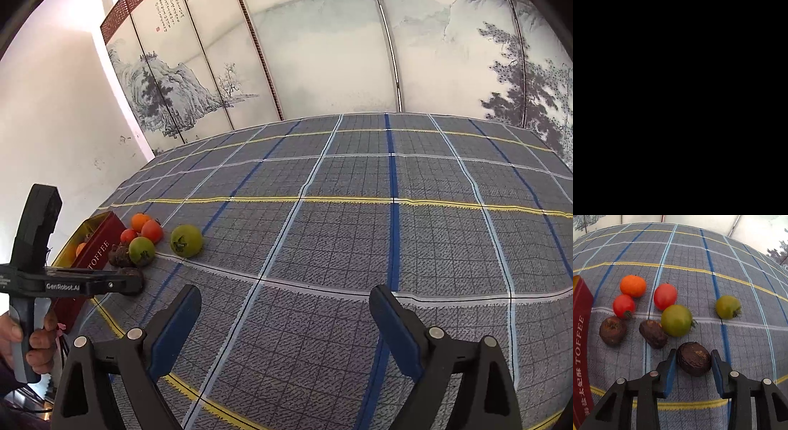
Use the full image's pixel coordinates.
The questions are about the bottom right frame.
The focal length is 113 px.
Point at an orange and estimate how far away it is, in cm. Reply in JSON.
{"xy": [633, 286], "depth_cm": 12.1}
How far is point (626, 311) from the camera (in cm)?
11.4
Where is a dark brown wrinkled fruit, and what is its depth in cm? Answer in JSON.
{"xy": [694, 358], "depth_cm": 10.4}
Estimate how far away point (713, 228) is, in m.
0.583
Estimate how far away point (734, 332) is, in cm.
16.1
